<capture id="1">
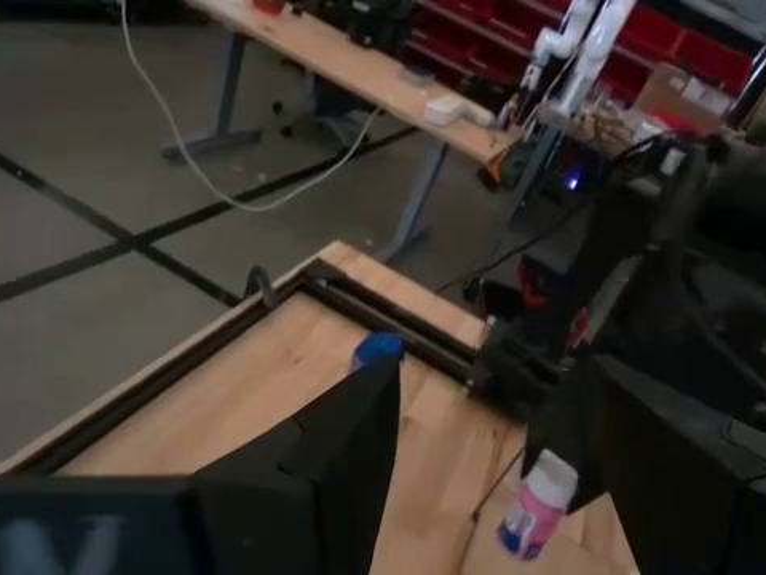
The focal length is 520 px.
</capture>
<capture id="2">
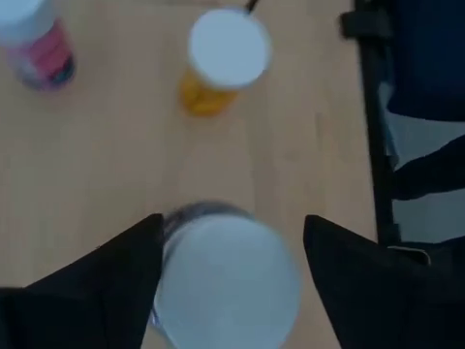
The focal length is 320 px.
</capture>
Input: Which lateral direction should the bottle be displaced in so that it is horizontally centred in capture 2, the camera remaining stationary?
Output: right
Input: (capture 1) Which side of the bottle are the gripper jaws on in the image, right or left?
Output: left
